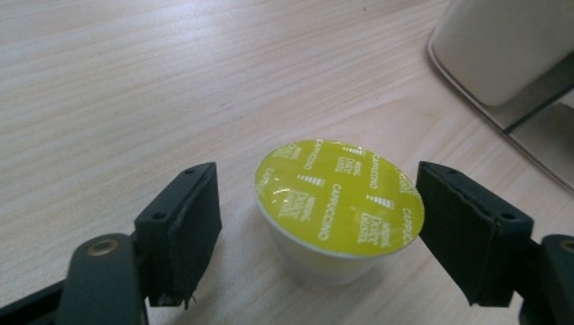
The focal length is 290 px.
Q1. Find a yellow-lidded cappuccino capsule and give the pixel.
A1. [339, 203]

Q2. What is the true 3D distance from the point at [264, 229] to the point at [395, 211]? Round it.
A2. Around 5 cm

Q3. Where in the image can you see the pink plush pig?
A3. Not found

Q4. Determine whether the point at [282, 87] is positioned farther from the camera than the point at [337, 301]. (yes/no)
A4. Yes

